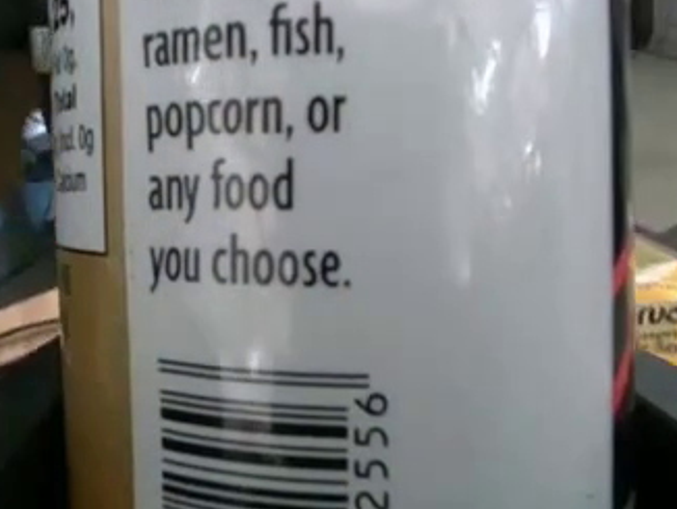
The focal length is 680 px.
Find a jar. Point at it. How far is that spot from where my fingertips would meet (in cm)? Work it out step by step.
Where the fingertips would meet: pixel (331, 334), depth ~ 10.9 cm
Jar: pixel (333, 225), depth ~ 5.5 cm
Ahead = object depth - fingertip depth = 5.5 - 10.9 = -5.4 cm
Right of the fingertips ~ -0.5 cm
Down from the fingertips ~ -1.8 cm
Total distance = sqrt(ahead**2 + right**2 + down**2) = sqrt((-5.4)**2 + (-0.5)**2 + (-1.8)**2) = 5.7 cm
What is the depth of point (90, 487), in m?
0.068
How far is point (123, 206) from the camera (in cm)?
6.2
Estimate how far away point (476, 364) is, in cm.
5.7
